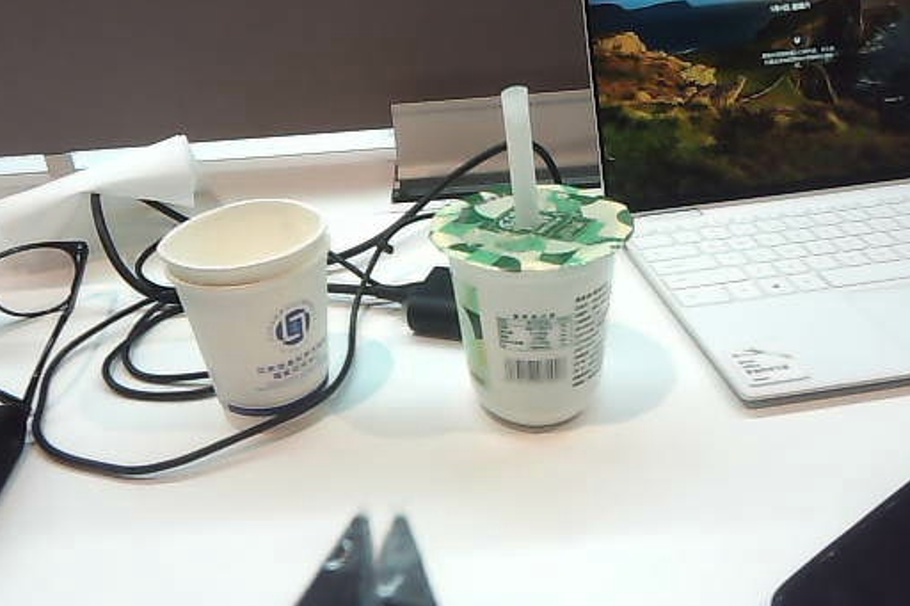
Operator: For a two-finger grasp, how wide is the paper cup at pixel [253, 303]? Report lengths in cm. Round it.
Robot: 6cm
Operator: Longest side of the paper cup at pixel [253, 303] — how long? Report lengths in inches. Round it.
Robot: 4in
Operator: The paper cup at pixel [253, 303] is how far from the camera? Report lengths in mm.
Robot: 352mm
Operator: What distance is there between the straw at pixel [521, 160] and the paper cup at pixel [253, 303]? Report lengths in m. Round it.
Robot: 0.13m
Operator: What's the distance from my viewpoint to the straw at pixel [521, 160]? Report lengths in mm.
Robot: 342mm
